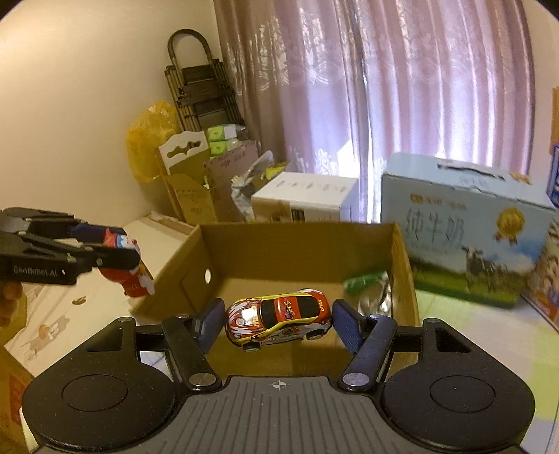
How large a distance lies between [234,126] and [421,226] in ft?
4.032

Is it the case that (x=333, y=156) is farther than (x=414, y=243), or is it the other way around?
(x=333, y=156)

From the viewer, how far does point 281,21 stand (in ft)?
3.699

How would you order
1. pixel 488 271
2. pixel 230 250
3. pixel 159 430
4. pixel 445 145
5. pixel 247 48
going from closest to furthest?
pixel 159 430 < pixel 488 271 < pixel 230 250 < pixel 445 145 < pixel 247 48

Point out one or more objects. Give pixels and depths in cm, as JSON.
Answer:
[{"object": "box", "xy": [300, 251], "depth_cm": 43.9}, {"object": "folded ladder", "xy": [199, 84], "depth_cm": 151.4}]

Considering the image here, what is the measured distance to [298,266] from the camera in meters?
0.459

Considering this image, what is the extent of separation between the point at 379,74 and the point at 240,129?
79.1 cm

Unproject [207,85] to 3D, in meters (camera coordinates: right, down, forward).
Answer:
(-0.496, -1.098, 1.565)

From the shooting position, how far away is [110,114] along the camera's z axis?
119.6 cm

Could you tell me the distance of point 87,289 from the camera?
993 mm

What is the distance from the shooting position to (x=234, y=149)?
121.3 cm

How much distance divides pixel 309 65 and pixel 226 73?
2.436 ft

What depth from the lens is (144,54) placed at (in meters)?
1.199

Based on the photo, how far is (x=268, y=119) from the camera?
1587 millimetres

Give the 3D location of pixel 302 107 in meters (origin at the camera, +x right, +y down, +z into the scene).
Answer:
(0.142, -0.787, 1.387)

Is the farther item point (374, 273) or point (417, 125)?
point (417, 125)

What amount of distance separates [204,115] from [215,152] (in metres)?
0.463

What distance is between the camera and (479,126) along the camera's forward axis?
84.1 centimetres
